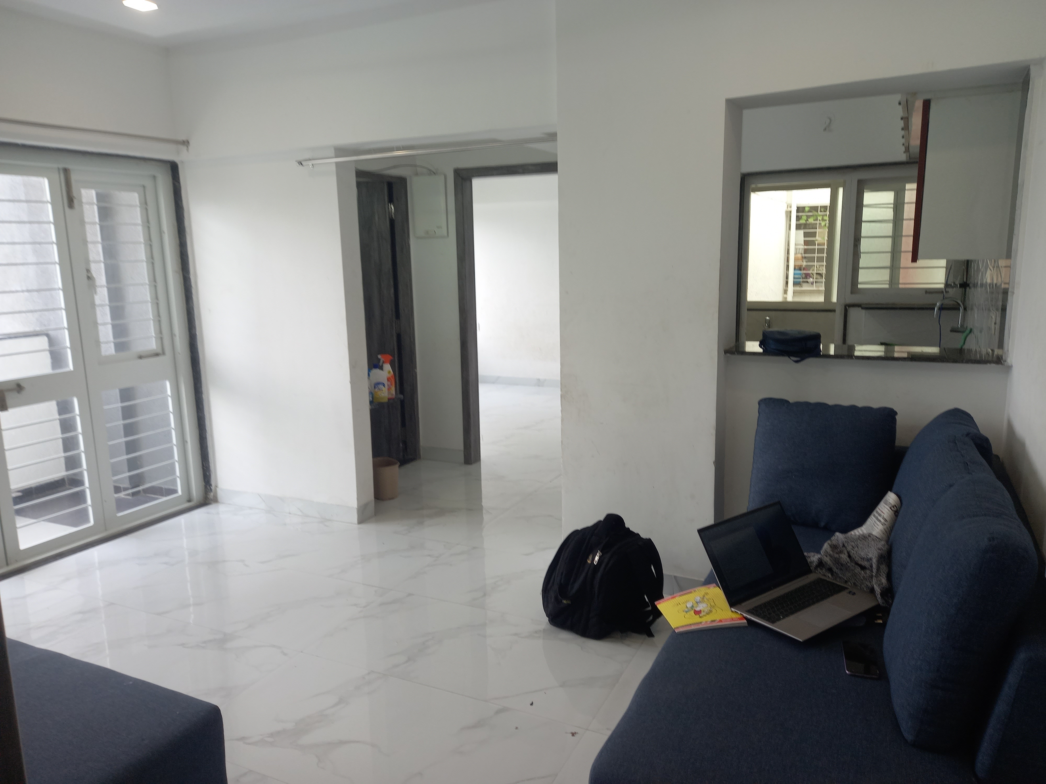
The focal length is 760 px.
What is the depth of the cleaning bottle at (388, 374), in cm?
476.0
